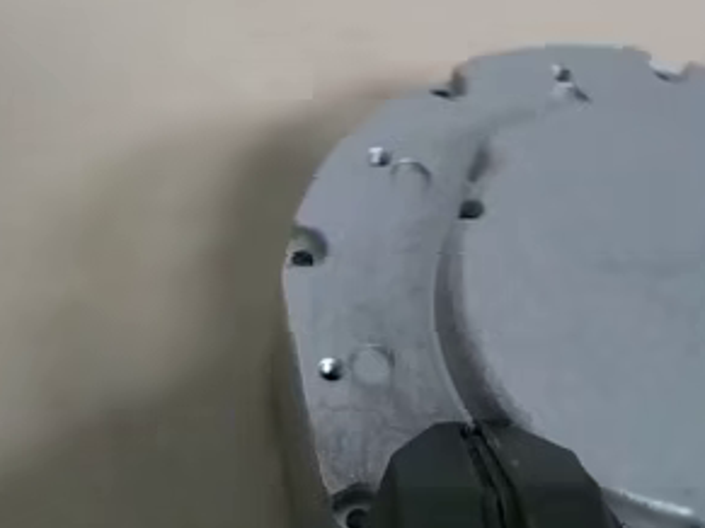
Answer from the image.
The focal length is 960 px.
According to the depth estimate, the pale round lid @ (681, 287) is 11 centimetres from the camera.
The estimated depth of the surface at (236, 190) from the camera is 15 centimetres.
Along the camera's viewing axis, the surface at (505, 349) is 10 centimetres out.
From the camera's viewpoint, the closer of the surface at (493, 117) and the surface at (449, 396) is the surface at (449, 396).
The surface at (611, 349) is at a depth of 11 centimetres.
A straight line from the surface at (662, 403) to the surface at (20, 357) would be 8 centimetres long.
